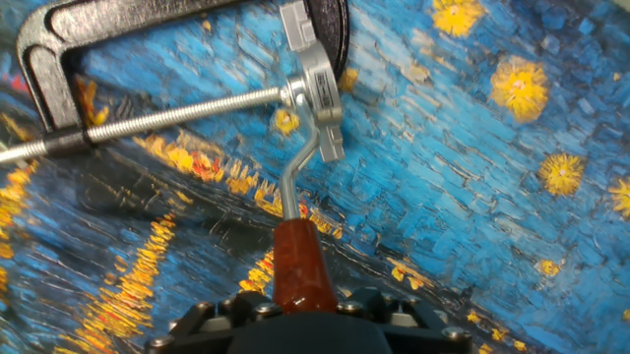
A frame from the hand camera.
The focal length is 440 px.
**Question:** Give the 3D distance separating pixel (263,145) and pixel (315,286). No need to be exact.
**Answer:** 23 cm

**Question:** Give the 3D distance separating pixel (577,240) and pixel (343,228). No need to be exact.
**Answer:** 27 cm

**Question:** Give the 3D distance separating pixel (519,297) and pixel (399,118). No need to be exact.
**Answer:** 25 cm

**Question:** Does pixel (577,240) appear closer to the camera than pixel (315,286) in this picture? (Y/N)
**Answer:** N

